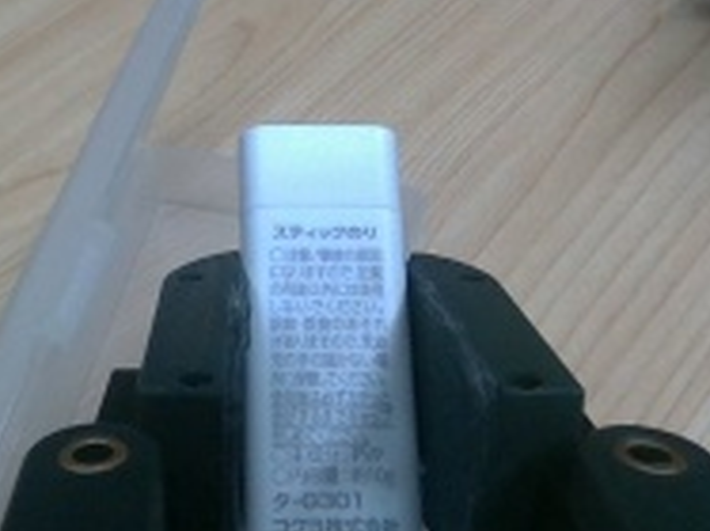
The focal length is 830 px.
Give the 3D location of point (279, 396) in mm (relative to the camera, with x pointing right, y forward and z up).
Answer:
(-9, 91, -15)

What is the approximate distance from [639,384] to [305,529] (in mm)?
134

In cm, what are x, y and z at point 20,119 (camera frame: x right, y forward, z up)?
(-9.8, 23.3, 4.3)

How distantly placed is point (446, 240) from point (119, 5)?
13.6 cm

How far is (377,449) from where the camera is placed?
3.55 inches

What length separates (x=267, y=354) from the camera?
9.3cm

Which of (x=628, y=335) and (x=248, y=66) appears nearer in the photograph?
(x=628, y=335)

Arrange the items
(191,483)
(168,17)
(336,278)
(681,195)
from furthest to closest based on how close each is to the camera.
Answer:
(681,195)
(168,17)
(336,278)
(191,483)

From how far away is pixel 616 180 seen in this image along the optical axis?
0.237m

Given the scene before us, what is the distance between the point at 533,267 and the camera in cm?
21.7

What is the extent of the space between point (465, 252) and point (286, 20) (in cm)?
10.3

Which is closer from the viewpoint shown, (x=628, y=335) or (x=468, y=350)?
(x=468, y=350)

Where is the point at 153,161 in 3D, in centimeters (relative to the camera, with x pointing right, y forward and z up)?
(-5.6, 22.5, 2.9)

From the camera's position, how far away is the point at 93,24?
0.260 metres

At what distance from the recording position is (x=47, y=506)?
6.3 cm

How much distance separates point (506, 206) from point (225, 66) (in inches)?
3.75

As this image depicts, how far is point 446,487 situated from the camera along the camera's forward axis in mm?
85

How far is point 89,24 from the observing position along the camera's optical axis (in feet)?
0.852

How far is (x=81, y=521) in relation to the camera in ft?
0.202

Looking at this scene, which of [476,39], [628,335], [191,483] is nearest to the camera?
[191,483]

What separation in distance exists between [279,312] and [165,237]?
0.124 m

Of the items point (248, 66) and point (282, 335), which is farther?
point (248, 66)

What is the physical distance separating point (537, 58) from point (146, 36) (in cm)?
16.4
